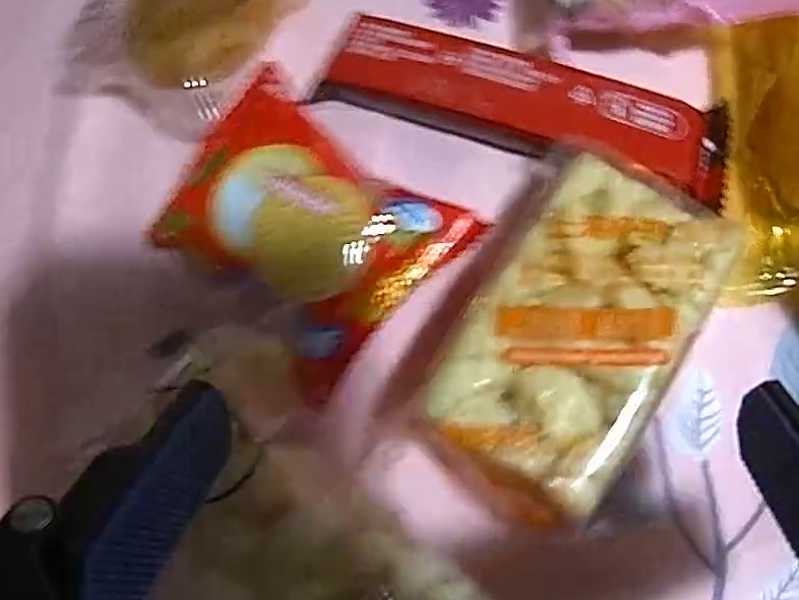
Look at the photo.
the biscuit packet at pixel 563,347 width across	0.050 m
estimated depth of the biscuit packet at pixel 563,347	0.131 m
